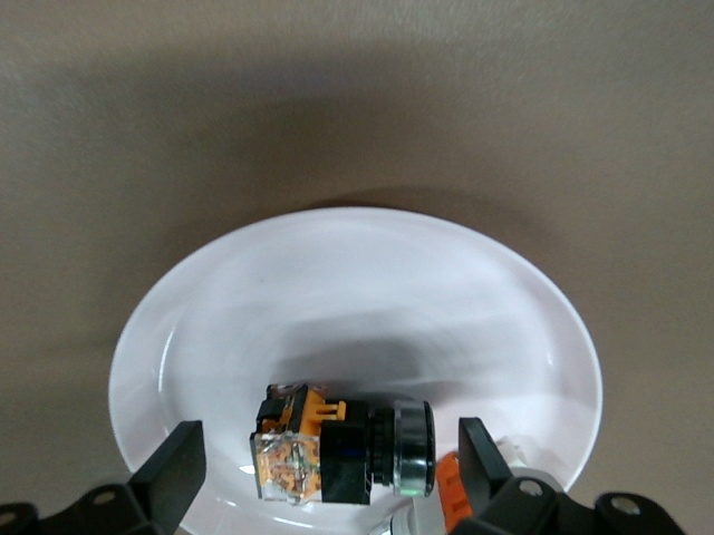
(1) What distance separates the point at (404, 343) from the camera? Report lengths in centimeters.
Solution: 17.0
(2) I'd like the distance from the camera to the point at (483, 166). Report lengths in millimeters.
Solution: 142
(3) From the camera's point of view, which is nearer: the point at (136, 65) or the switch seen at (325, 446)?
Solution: point at (136, 65)
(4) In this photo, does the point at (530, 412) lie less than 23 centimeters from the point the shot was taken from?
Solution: Yep.
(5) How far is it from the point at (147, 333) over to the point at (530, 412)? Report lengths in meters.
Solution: 0.156
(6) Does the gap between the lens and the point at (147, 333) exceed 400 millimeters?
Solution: Nope.
